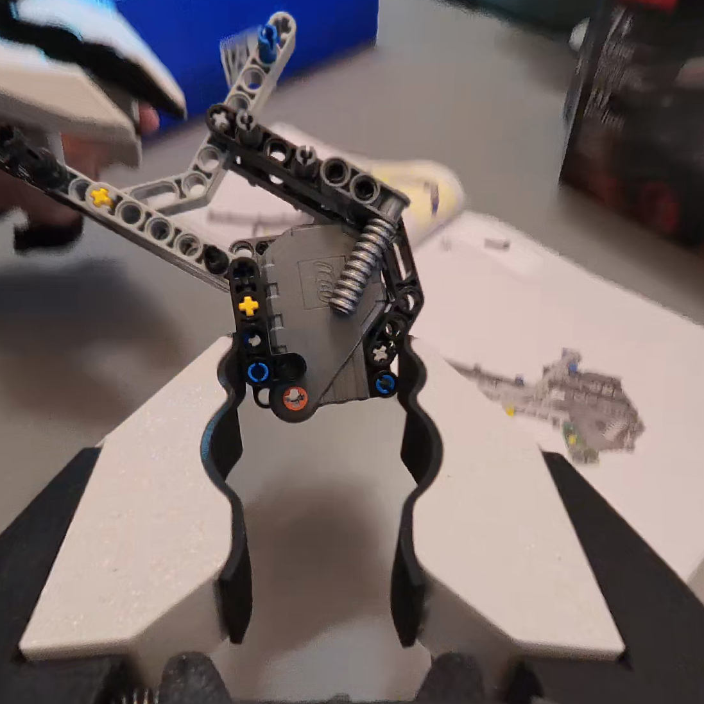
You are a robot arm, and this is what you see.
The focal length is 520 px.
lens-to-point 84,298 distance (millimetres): 320
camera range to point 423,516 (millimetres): 78
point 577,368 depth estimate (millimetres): 254
